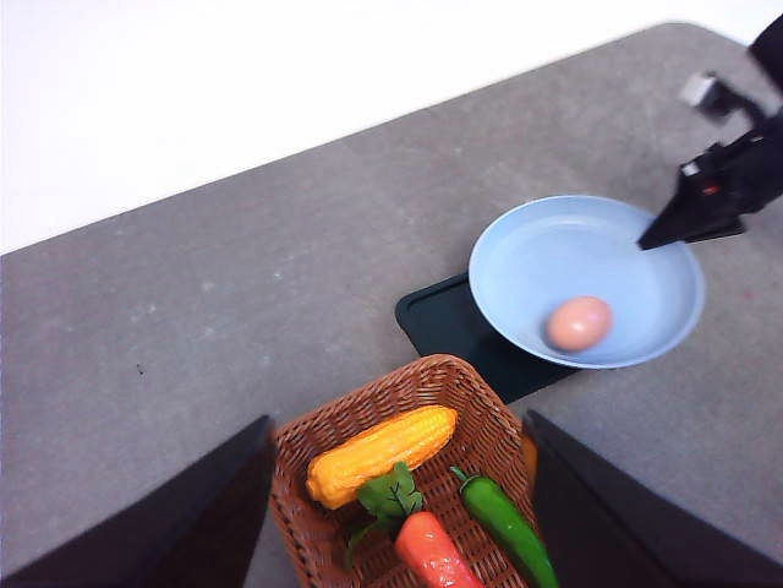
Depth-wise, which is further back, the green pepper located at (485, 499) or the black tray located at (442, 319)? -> the black tray
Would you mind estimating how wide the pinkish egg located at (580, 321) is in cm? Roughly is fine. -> 6 centimetres
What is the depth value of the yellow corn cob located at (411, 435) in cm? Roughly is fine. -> 46 centimetres
